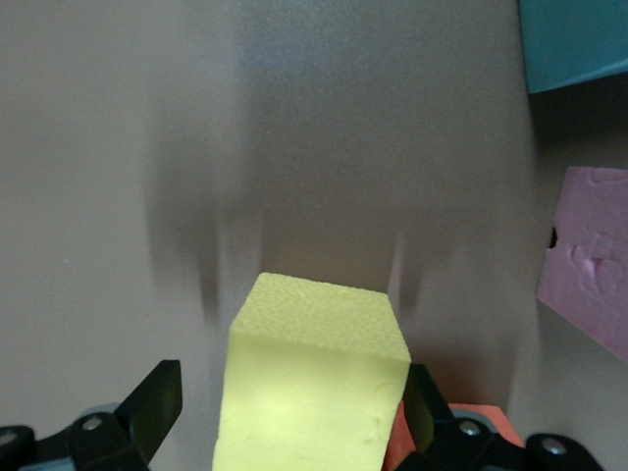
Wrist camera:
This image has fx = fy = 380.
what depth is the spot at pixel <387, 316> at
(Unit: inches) 6.0 in
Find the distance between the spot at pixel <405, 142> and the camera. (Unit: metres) 0.162 m
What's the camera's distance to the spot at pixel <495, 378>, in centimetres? 18.6 cm
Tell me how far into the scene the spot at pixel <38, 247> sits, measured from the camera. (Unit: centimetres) 17.9 cm
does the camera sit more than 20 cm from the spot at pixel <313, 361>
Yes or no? no
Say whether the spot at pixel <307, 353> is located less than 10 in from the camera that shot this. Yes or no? yes
